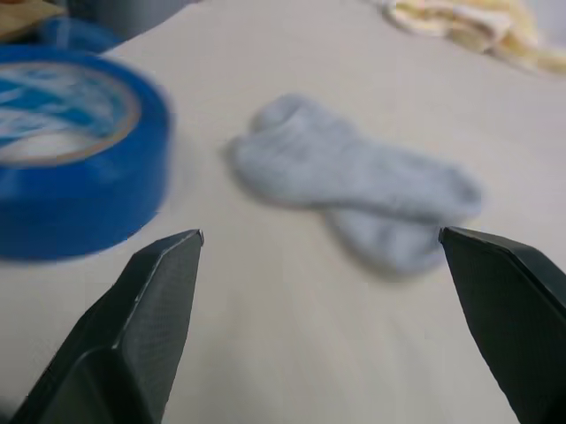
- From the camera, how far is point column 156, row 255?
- Maybe 7.3 cm.
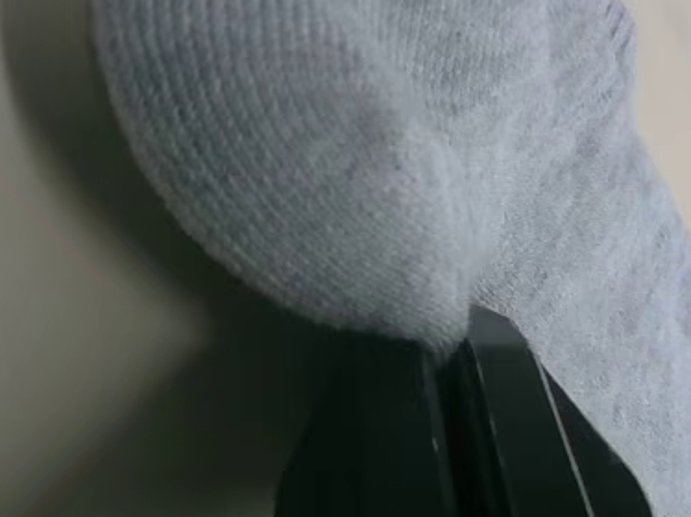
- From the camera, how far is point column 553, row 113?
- Maybe 12.0 cm.
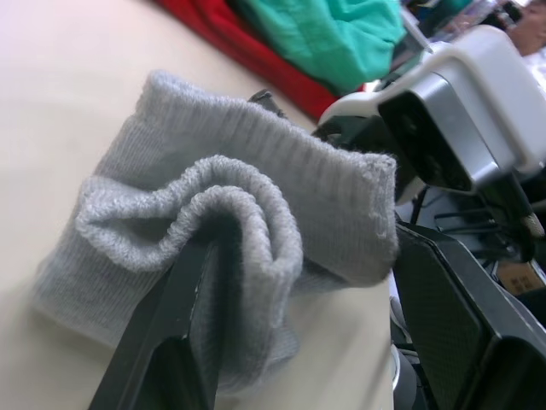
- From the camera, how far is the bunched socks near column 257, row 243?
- Maybe 6.6 cm.
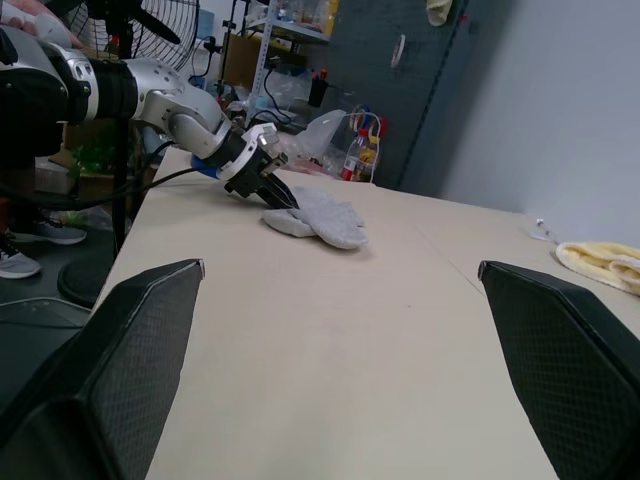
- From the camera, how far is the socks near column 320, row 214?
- Maybe 50.0 cm.
